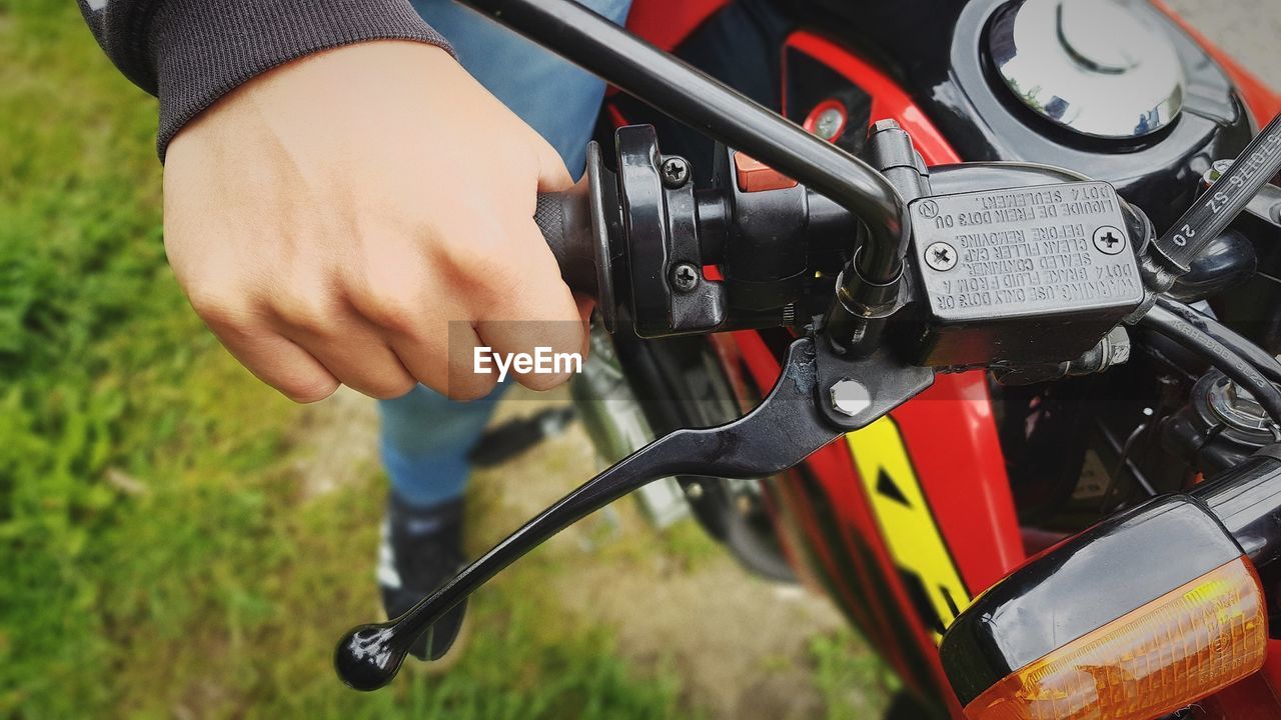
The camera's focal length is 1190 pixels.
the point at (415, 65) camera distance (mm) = 382
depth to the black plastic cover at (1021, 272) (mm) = 342
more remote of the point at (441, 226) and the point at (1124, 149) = point at (1124, 149)
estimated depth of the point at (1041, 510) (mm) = 506
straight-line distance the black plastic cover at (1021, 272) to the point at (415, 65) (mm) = 199
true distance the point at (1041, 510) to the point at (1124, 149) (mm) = 159
